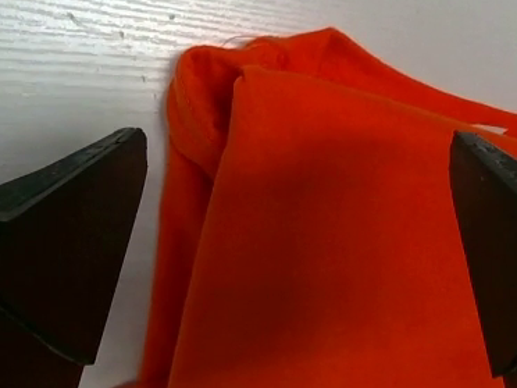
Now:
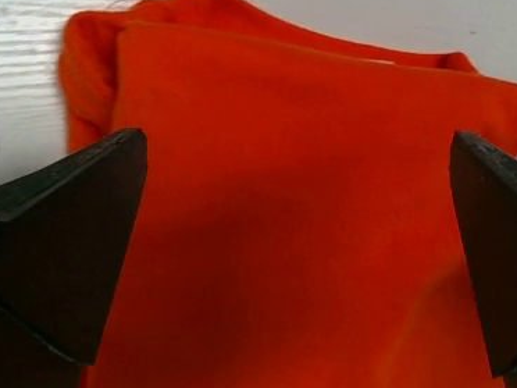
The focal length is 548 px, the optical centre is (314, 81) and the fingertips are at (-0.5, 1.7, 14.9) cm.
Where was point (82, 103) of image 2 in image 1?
[186, 141]
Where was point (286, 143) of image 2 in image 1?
[387, 208]
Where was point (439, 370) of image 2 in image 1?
out of view
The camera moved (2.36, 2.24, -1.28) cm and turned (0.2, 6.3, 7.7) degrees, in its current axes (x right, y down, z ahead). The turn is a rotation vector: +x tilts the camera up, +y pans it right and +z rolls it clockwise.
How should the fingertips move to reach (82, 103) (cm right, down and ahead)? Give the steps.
Match in image 1: (186, 141)
Lens distortion: small
With the camera's turn undone = (186, 141) rotated by (-0.2, -6.3, -7.7) degrees = (130, 166)
Disparity in y = 166 - 103 = 63 px
Pixels from centre = 166 - 81 = 85 px
Depth = (focal length * move down - pixels from centre * move ahead) / disparity = (548 * 2.24 - 85 * (-1.28)) / 63 = (1227.52 - (-108.8)) / 63 = 1336.32 / 63 = 21.2 cm
Right of the camera = (x - centre x) * depth / focal length = (82 - 314) * 21.2 / 548 = -9.0 cm
Down from the camera = (y - centre y) * depth / focal length = (103 - 81) * 21.2 / 548 = 0.9 cm
From the fingertips = (right, down, depth) - fingertips = (-9.0, 0.9, 21.2) - (-0.5, 1.7, 14.9) = (-8.5, -0.8, 6.3) cm
If I closed now, would that point be between the fingertips? no
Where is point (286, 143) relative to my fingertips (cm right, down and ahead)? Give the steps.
Match in image 1: (387, 208)
Lens distortion: small
With the camera's turn undone = (387, 208) rotated by (-0.2, -6.3, -7.7) degrees = (343, 202)
Disparity in y = 202 - 143 = 59 px
Pixels from centre = 202 - 81 = 121 px
Depth = (focal length * move down - pixels from centre * move ahead) / disparity = (548 * 2.24 - 121 * (-1.28)) / 59 = (1227.52 - (-154.88)) / 59 = 1382.4 / 59 = 23.4 cm
Right of the camera = (x - centre x) * depth / focal length = (286 - 314) * 23.4 / 548 = -1.2 cm
Down from the camera = (y - centre y) * depth / focal length = (143 - 81) * 23.4 / 548 = 2.6 cm
From the fingertips = (right, down, depth) - fingertips = (-1.2, 2.6, 23.4) - (-0.5, 1.7, 14.9) = (-0.7, 0.9, 8.5) cm
If I closed now, would that point be between the fingertips? no
